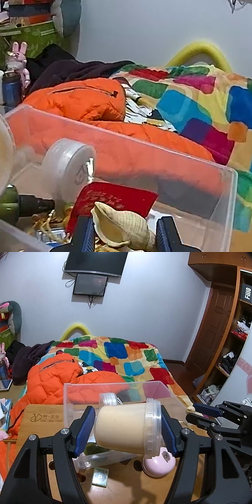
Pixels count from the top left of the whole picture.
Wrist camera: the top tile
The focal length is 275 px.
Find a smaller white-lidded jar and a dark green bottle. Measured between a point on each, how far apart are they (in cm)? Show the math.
Smaller white-lidded jar: at (66, 167), depth ≈ 25.5 cm
Dark green bottle: at (21, 204), depth ≈ 25.2 cm
Difference in the image plane ≈ 5.9 cm
Depth difference = 25.5 - 25.2 = 0.3 cm
Straight-line distance = √(difference in the image plane² + depth difference²) = √(5.9² + 0.3²) = 5.9 cm
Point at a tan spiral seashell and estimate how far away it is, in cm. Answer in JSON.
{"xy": [122, 228], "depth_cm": 12.2}
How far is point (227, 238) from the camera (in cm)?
17.8
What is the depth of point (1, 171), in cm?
15.0
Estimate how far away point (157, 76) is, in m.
0.935
